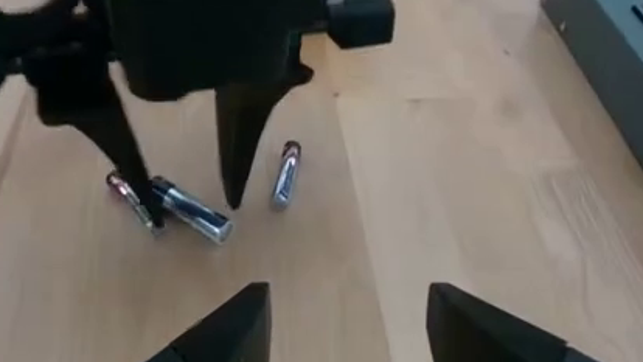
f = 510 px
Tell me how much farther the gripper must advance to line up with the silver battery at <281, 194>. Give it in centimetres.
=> 15.0 centimetres.
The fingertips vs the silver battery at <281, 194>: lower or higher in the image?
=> In the image, the fingertips appear lower than the silver battery at <281, 194>.
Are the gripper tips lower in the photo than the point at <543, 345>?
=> No.
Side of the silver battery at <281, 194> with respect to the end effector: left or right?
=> The answer is left.
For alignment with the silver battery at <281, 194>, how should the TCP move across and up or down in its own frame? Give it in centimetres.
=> It's 2.3 centimetres to the left and 2.6 centimetres down in the gripper's frame.
